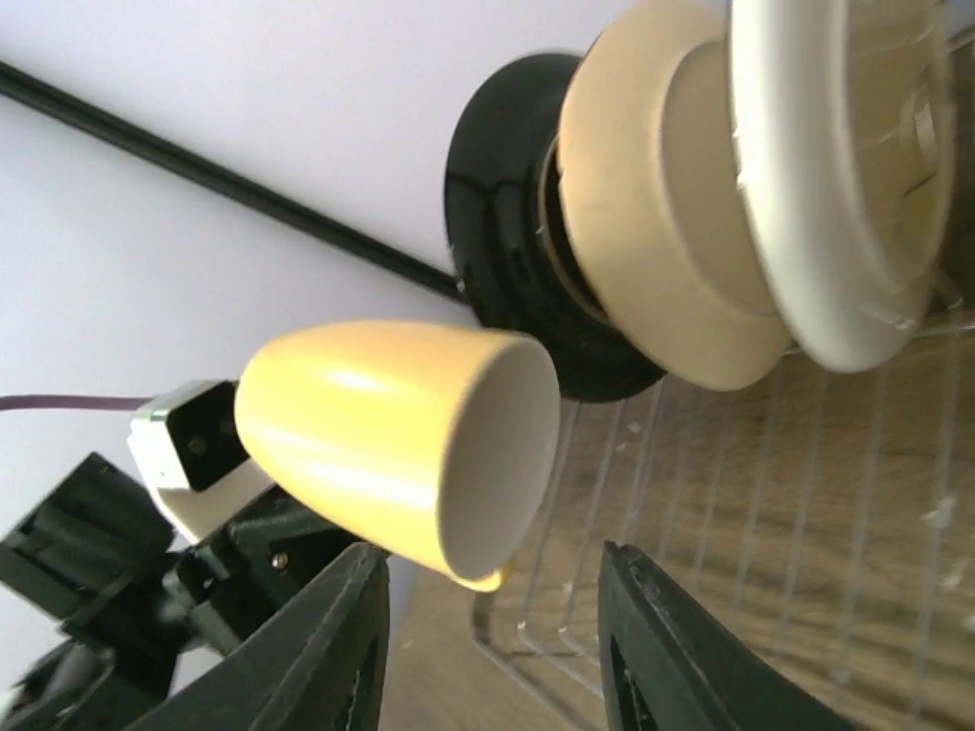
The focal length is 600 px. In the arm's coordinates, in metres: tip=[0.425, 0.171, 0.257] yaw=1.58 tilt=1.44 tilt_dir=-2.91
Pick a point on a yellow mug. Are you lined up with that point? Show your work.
Yellow mug: at (396, 450)
Going straight down, the gripper lands: right of the image
Error right in the image ≈ -0.045 m
Error up in the image ≈ 0.060 m
Image right, in the arm's axes = (cos(yaw), sin(yaw)) = (cos(1.58), sin(1.58)) = (-0.009, 1.000)
Image up, in the arm's axes = (-sin(yaw), cos(yaw)) = (-1.000, -0.009)
Move = error right × image right + error up × image up = -0.045 × (-0.009, 1.000) + 0.060 × (-1.000, -0.009) = (-0.060, -0.046) m
Goal = tip + move = (0.425, 0.171) + (-0.060, -0.046) = (0.365, 0.125) m
Length of the move = √((-0.060)² + (-0.046)²) = 0.076 m
Lined up (within 0.02 m)? 0.076 ≥ 0.02, so no
